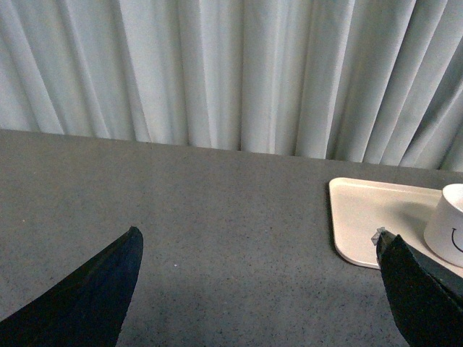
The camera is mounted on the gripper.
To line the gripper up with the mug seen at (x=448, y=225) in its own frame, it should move 28.0 centimetres right and 17.5 centimetres down.
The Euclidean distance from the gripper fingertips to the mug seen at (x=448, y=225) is 39.7 centimetres.
